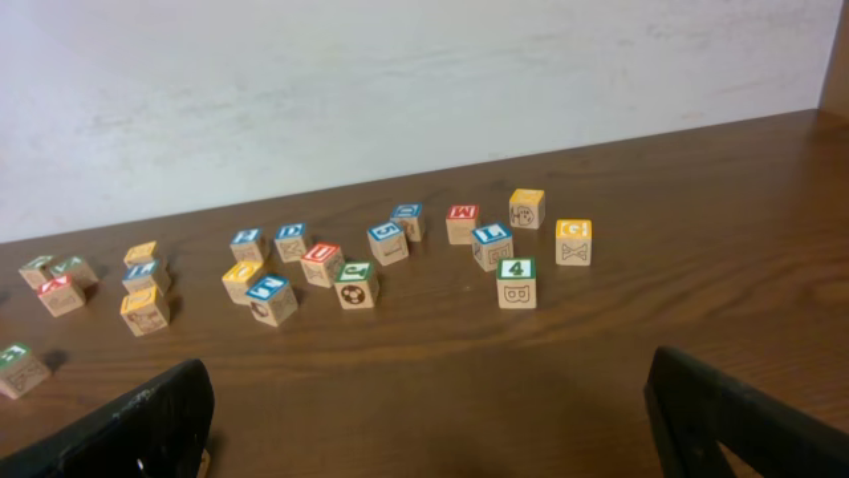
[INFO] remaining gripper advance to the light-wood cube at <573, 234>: 27.1 cm
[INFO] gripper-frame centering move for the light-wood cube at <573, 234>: 13.2 cm right, 8.2 cm down
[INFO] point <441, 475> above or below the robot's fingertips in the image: below
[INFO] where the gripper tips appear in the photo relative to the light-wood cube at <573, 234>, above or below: below
